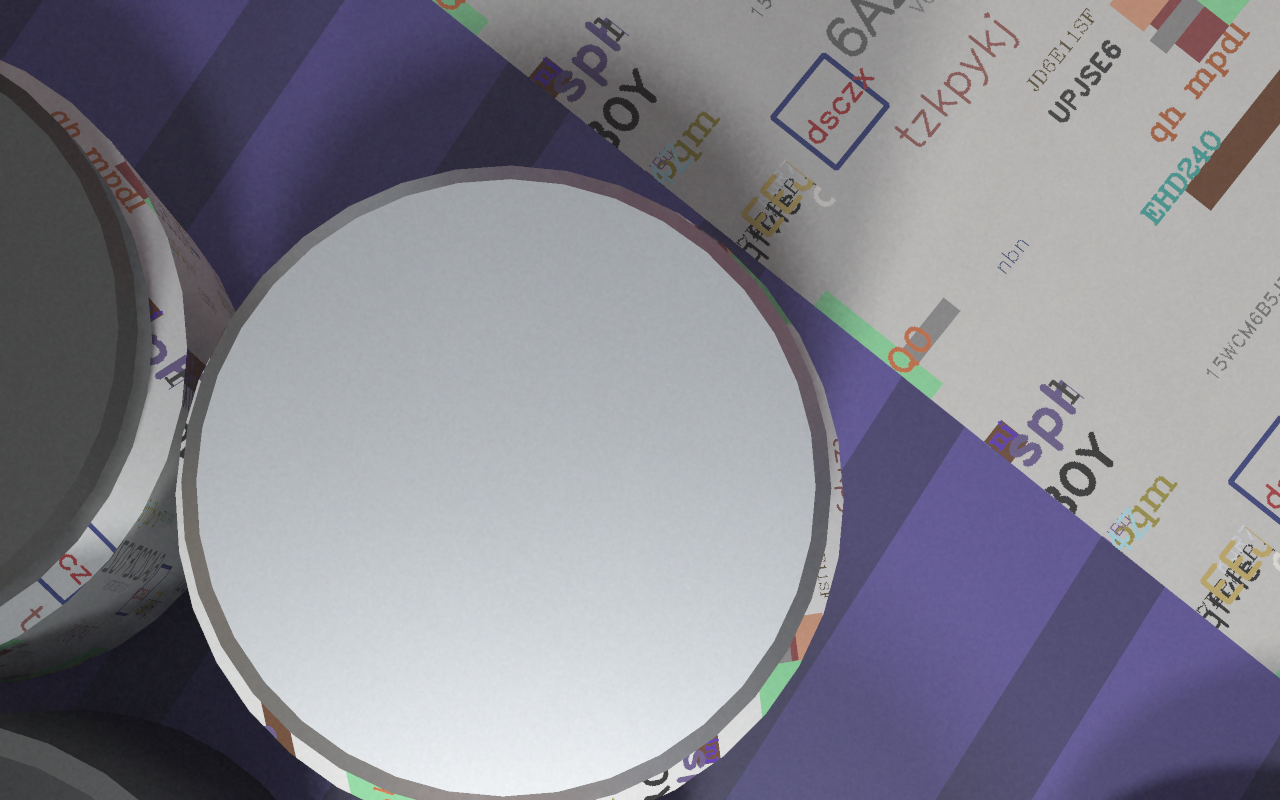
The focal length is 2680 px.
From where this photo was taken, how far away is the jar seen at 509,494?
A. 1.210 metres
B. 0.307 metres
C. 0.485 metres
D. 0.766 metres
B. 0.307 metres
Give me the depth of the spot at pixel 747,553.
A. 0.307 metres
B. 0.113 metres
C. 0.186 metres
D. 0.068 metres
A. 0.307 metres
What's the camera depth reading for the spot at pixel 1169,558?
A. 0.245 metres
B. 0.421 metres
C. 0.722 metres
B. 0.421 metres
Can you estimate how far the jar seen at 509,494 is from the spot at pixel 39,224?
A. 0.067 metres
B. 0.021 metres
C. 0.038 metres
A. 0.067 metres
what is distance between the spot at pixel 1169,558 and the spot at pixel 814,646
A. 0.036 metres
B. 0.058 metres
B. 0.058 metres
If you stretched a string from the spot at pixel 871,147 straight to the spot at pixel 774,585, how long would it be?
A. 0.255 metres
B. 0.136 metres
B. 0.136 metres
